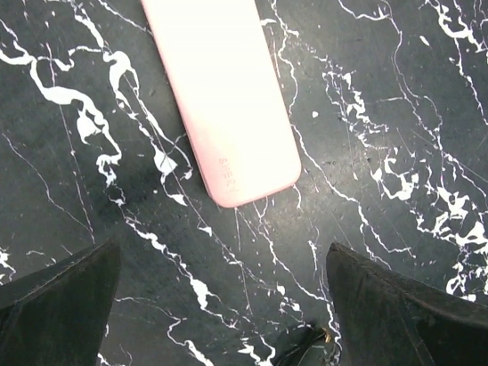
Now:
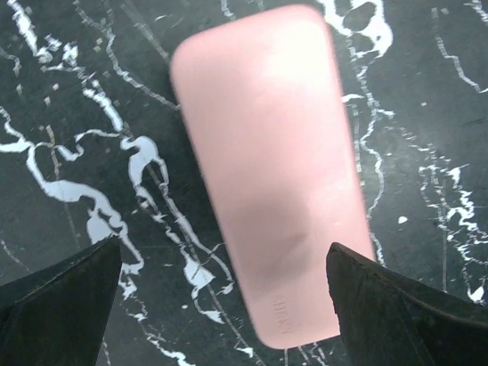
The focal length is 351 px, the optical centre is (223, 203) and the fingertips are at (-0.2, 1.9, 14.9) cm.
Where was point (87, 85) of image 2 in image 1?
[77, 12]
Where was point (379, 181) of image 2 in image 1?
[295, 84]
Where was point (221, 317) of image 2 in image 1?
[184, 200]
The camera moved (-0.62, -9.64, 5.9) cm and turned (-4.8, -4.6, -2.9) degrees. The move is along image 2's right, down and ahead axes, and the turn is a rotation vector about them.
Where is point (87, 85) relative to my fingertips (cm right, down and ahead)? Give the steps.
Same point in image 1: (77, 12)
Lens distortion: small
Corrected for the turn = (77, 12) rotated by (4.8, 4.6, 2.9) degrees = (113, -28)
Parallax in y = -28 - 85 = -113 px
Pixels from centre = -28 - 203 = -231 px
Depth = (focal length * move down - pixels from centre * move ahead) / parallax = (351 * (-9.64) - (-231) * 5.9) / (-113) = (-3383.64 - (-1362.9)) / (-113) = -2020.74 / (-113) = 17.9 cm
Right of the camera = (x - centre x) * depth / focal length = (87 - 223) * 17.9 / 351 = -6.9 cm
Down from the camera = (y - centre y) * depth / focal length = (85 - 203) * 17.9 / 351 = -6.0 cm
From the fingertips = (right, down, depth) - fingertips = (-6.9, -6.0, 17.9) - (-0.2, 1.9, 14.9) = (-6.7, -7.9, 3.0) cm
Between the fingers? no
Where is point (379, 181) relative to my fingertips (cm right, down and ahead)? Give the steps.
Same point in image 1: (295, 84)
Lens distortion: small
Corrected for the turn = (295, 84) rotated by (4.8, 4.6, 2.9) degrees = (335, 52)
Parallax in y = 52 - 181 = -129 px
Pixels from centre = 52 - 203 = -151 px
Depth = (focal length * move down - pixels from centre * move ahead) / parallax = (351 * (-9.64) - (-151) * 5.9) / (-129) = (-3383.64 - (-890.9)) / (-129) = -2492.74 / (-129) = 19.3 cm
Right of the camera = (x - centre x) * depth / focal length = (379 - 223) * 19.3 / 351 = 8.6 cm
Down from the camera = (y - centre y) * depth / focal length = (181 - 203) * 19.3 / 351 = -1.2 cm
From the fingertips = (right, down, depth) - fingertips = (8.6, -1.2, 19.3) - (-0.2, 1.9, 14.9) = (8.8, -3.1, 4.4) cm
Between the fingers? no
